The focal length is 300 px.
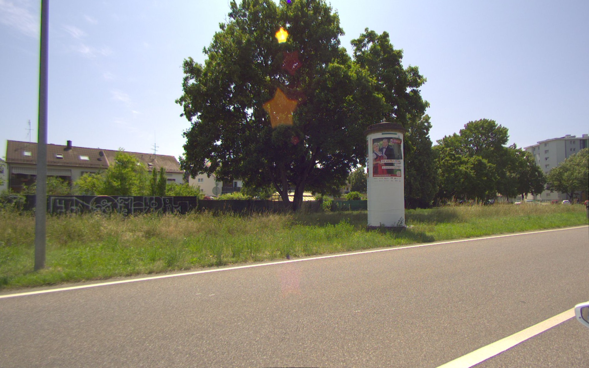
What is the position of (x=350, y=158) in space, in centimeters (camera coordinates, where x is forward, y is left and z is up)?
(2363, -423, 206)

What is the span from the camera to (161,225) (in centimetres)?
983

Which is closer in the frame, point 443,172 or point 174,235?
point 174,235

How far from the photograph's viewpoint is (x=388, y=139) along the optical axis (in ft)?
37.9

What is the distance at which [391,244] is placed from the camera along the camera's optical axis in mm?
8621

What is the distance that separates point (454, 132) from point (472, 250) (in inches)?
3170

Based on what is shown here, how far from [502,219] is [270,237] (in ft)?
43.8

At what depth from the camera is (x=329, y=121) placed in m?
18.9

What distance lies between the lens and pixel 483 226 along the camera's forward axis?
12347 millimetres

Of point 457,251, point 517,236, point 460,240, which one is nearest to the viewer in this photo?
point 457,251

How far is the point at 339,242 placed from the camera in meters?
8.49

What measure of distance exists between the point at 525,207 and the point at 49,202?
101ft

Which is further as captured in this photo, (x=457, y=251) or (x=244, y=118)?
(x=244, y=118)

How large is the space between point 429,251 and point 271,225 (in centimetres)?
557

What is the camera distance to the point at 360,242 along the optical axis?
27.7 ft

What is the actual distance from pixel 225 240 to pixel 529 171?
9583 cm

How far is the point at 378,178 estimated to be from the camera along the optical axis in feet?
38.0

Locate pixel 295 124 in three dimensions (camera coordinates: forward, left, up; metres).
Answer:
(18.19, 0.05, 3.56)

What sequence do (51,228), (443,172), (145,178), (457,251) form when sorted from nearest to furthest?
(457,251) < (51,228) < (145,178) < (443,172)

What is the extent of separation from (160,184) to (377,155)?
2231 centimetres

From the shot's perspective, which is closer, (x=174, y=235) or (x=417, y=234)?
(x=174, y=235)

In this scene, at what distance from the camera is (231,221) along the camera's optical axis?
10913mm

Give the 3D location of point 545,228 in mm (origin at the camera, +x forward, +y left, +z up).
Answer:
(12868, -10618, -1750)
